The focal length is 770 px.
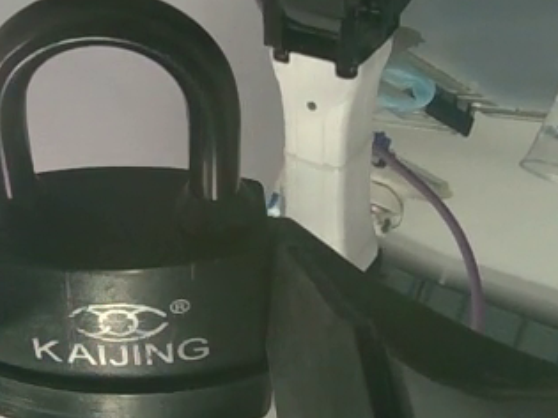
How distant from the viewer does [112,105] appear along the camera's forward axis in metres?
0.76

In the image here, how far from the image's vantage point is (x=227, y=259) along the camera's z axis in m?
0.13

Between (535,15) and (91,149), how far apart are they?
1.400 ft

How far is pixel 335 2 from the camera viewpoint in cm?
45.5

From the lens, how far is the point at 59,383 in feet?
0.44

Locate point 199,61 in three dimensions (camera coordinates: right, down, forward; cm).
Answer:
(-1.3, -2.3, 11.9)

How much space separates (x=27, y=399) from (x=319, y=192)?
1.398ft

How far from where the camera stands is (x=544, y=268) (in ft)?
7.38

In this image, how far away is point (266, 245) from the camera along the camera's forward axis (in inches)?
5.34

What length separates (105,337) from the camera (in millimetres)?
130

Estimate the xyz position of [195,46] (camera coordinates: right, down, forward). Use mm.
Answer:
(-13, -25, 118)

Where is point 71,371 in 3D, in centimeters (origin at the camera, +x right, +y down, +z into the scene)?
(-3.6, 2.8, 13.3)

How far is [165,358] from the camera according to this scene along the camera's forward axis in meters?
0.13

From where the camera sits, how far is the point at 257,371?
0.14 meters

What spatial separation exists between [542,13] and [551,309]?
5.734ft
